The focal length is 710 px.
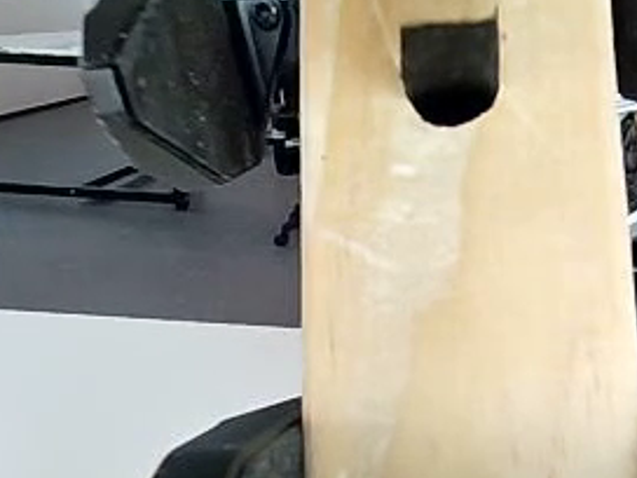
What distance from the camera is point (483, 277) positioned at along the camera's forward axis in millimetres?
81

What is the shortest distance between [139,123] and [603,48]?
68mm

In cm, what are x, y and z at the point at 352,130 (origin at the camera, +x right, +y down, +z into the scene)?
(0.4, -1.3, 9.0)

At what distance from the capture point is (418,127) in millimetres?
88

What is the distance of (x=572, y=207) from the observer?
82mm

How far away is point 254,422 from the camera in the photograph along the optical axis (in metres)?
0.082

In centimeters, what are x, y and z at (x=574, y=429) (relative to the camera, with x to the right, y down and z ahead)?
(2.8, 2.1, 7.3)

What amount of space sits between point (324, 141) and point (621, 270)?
0.127ft

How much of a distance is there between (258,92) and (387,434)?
91 millimetres

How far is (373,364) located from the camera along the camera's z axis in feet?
0.264

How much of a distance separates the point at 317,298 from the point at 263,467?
0.073 ft

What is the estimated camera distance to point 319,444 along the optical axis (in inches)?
3.12

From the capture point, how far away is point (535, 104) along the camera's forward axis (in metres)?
0.087

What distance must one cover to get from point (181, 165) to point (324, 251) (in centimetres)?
4.8

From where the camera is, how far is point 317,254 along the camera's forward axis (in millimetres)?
88

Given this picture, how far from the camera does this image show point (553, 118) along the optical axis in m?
0.086

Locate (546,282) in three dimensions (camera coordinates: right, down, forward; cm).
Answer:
(2.6, 0.5, 7.9)
